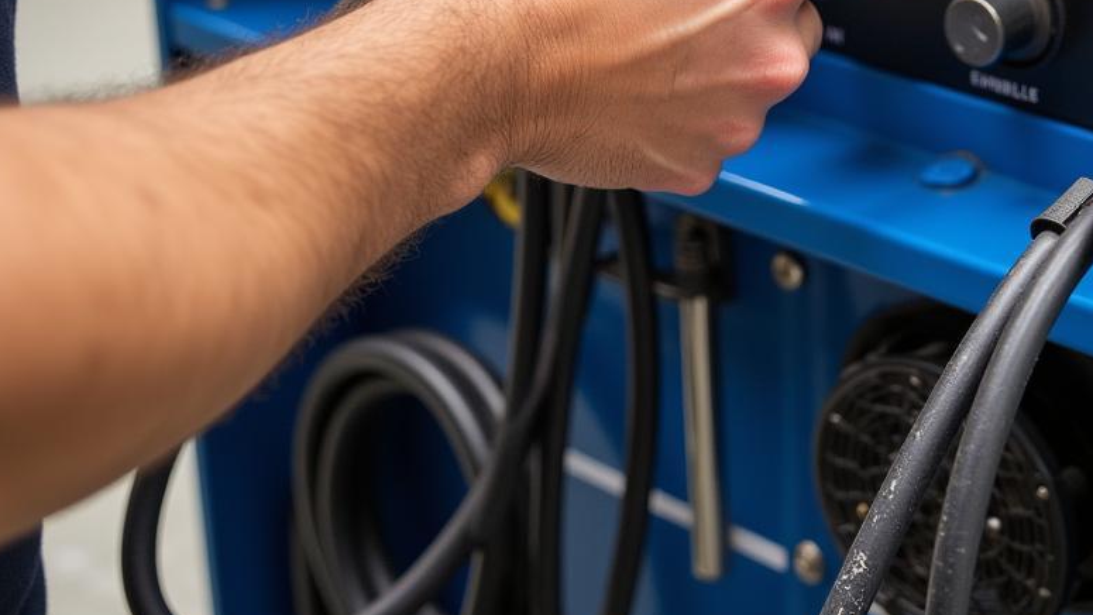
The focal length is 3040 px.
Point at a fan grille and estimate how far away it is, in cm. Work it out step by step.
Position in the image: (1010, 522)
Edges: (834, 392), (1059, 612)
Span in the image = √((1059 - 834)² + (612 - 392)²) = 315 px
Real span ≈ 12.3 cm
Distance = focal length · real span / span in the image = 3040 · 12.3 / 315 = 118.7 cm
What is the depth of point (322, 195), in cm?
94.7
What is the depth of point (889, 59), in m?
1.207
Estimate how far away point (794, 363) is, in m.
1.296
